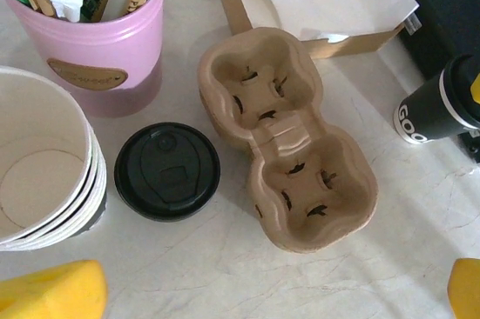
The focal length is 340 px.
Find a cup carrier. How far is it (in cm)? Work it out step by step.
Location: (287, 140)
Opposite edges: (235, 35), (338, 240)
Size in the image = sqrt((338 - 235)^2 + (240 - 35)^2) = 229 px
Physical size: about 21.4 cm
Depth = focal length * physical size / size in the image = 340 * 21.4 / 229 = 31.8 cm
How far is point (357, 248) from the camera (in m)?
0.40
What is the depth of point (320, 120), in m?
0.32
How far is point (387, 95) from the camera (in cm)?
47.6
